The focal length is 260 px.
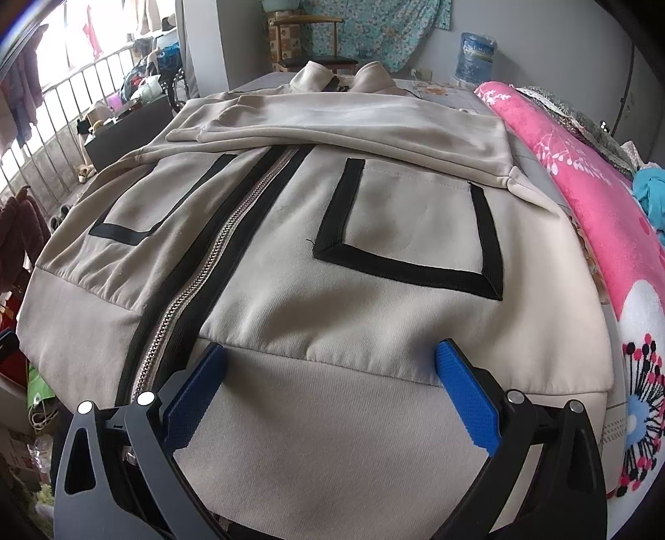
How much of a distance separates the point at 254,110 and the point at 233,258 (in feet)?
0.83

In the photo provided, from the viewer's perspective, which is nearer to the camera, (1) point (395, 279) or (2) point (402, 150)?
(1) point (395, 279)

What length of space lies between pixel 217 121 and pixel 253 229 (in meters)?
0.20

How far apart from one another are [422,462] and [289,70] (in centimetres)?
147.1

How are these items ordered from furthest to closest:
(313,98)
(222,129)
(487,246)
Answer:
(313,98)
(222,129)
(487,246)

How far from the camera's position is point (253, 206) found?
0.566ft

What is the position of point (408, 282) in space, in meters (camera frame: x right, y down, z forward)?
(0.041, 0.004, 0.129)

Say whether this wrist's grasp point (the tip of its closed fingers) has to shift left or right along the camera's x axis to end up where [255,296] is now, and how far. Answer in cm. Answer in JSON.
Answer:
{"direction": "left", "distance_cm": 3.8}

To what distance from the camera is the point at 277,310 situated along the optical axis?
11.9 cm

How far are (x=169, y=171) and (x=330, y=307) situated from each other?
8.26 inches

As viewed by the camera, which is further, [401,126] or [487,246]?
[401,126]

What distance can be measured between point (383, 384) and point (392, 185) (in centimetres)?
14.0

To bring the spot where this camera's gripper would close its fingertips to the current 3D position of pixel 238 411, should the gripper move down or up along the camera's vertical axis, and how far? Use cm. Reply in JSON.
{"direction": "down", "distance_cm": 2.3}

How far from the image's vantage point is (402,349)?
10.9cm

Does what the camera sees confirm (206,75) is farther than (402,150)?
Yes

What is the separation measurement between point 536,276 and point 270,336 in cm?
16.3

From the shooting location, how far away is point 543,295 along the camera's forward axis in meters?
0.12

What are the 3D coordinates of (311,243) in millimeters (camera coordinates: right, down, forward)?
(-10, -18, 145)

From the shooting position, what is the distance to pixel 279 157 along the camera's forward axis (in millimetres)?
213

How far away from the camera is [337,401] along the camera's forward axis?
0.10 m

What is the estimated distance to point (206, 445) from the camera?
8.5 cm

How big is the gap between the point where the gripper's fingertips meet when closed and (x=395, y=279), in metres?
0.05

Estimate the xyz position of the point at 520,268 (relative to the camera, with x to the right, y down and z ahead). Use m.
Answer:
(0.122, -0.003, 0.130)

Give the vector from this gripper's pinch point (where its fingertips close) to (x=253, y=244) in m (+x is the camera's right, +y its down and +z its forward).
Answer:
(-0.047, -0.054, 0.019)

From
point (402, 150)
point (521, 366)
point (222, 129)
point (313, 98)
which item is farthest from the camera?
point (313, 98)

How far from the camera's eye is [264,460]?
83mm

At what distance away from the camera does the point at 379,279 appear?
13.0cm
